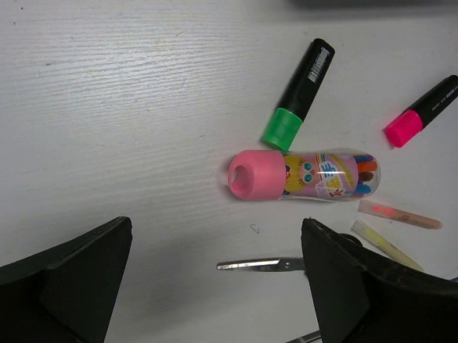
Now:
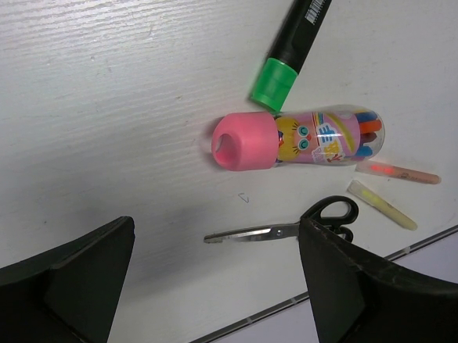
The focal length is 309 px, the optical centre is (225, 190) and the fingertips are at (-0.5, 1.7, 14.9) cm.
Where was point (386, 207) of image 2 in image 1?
[390, 248]
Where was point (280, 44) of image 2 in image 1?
[288, 97]
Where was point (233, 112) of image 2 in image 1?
[248, 149]
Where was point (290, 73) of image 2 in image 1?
[296, 120]
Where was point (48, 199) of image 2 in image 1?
[84, 216]
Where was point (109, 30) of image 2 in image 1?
[151, 81]
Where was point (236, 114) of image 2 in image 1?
[250, 150]
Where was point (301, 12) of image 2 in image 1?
[304, 73]
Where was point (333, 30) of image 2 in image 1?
[331, 88]
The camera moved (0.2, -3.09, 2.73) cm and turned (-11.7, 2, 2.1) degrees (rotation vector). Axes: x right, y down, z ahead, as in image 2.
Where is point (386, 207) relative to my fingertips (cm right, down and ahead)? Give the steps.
Match in image 1: (390, 248)
Lens distortion: small
With the camera's turn undone = (390, 248) rotated by (11.7, -2, -2.1) degrees = (375, 178)
Parallax in y = 178 - 207 = -29 px
Pixels from centre = 178 - 190 = -12 px
Depth = (focal length * move down - pixels from centre * move ahead) / parallax = (309 * (-3.09) - (-12) * 2.73) / (-29) = (-954.81 - (-32.76)) / (-29) = -922.05 / (-29) = 31.8 cm
Right of the camera = (x - centre x) * depth / focal length = (386 - 225) * 31.8 / 309 = 16.6 cm
Down from the camera = (y - centre y) * depth / focal length = (207 - 190) * 31.8 / 309 = 1.7 cm
Offset = (right, down, depth) - fingertips = (16.6, 1.7, 31.8) - (-0.5, 1.7, 14.9) = (17.1, 0.0, 16.9) cm
Between the fingers? no
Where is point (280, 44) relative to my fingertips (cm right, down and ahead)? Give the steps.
Match in image 1: (288, 97)
Lens distortion: small
With the camera's turn undone = (288, 97) rotated by (11.7, -2, -2.1) degrees = (277, 21)
Parallax in y = 21 - 44 = -23 px
Pixels from centre = 21 - 190 = -169 px
Depth = (focal length * move down - pixels from centre * move ahead) / parallax = (309 * (-3.09) - (-169) * 2.73) / (-23) = (-954.81 - (-461.37)) / (-23) = -493.44 / (-23) = 21.5 cm
Right of the camera: about 3.9 cm
Down from the camera: about -10.3 cm
Offset = (right, down, depth) - fingertips = (3.9, -10.3, 21.5) - (-0.5, 1.7, 14.9) = (4.4, -12.0, 6.6) cm
Between the fingers? no
